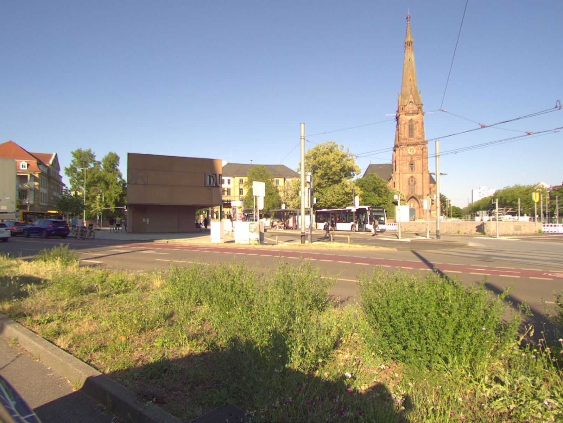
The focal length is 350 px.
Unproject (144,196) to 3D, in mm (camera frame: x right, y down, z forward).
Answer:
(-13104, -1390, 33497)

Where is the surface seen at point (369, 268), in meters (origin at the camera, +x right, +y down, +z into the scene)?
(2.74, 1.73, 10.93)

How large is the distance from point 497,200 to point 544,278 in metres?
26.8

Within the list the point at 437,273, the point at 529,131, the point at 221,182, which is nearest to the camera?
the point at 437,273

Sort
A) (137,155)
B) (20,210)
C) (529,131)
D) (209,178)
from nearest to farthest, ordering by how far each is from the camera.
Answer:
(20,210), (529,131), (137,155), (209,178)

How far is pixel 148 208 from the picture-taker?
3690 cm

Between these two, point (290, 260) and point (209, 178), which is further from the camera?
point (209, 178)

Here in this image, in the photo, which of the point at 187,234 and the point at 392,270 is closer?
the point at 392,270

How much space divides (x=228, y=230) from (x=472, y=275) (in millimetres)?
25264

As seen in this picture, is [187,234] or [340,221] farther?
[340,221]

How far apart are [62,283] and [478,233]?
3866 cm

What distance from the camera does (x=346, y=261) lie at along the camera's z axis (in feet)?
41.9

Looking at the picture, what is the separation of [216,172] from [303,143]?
17.1m

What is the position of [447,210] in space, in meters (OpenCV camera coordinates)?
(23.88, -0.10, 50.93)

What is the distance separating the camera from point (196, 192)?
35.5 metres

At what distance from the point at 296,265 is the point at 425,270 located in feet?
13.0

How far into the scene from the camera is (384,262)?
1236cm

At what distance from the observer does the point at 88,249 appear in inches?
766

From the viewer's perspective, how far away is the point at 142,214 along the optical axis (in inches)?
1449

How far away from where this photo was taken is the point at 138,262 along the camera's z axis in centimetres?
1289

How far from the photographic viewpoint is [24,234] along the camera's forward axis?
98.2 feet

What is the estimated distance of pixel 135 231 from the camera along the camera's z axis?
36.5m

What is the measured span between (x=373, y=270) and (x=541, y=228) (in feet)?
126
